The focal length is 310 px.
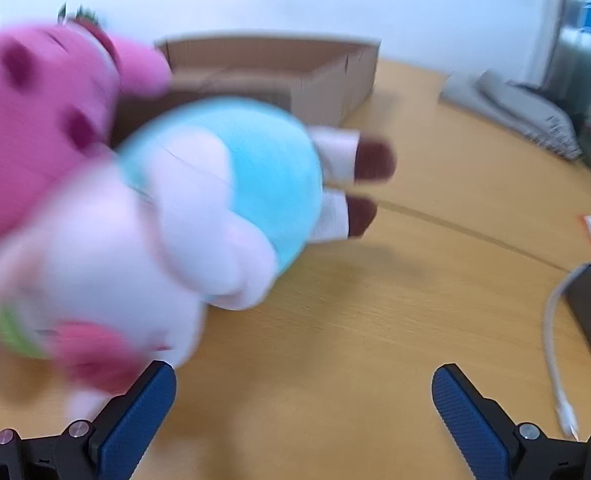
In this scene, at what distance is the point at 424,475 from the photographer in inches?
3.99

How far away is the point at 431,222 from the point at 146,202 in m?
0.209

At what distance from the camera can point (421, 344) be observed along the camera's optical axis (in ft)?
0.502

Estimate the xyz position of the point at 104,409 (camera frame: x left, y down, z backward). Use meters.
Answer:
(0.057, 0.048, -0.067)

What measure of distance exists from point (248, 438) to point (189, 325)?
2.37 inches

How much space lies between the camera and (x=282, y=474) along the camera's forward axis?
105 millimetres

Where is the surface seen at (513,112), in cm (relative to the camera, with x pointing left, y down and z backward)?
(-40.6, -25.5, -43.8)

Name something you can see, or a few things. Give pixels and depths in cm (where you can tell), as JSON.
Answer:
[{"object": "cardboard box", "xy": [301, 72], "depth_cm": 48.9}, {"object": "white-and-blue doll", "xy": [201, 207], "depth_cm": 9.7}, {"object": "pink plush", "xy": [1, 152]}]

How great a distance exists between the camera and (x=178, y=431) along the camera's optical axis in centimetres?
11.6

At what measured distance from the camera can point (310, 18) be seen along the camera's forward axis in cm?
78.9

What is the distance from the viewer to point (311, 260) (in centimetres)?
19.6

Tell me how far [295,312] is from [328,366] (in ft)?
0.121

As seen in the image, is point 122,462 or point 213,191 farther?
point 213,191

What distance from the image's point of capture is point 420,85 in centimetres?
57.4

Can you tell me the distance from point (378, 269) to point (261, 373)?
3.88 inches

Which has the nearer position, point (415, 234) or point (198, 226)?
point (198, 226)

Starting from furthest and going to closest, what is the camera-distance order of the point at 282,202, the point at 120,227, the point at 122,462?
the point at 282,202, the point at 120,227, the point at 122,462

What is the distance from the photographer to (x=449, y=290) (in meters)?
0.180
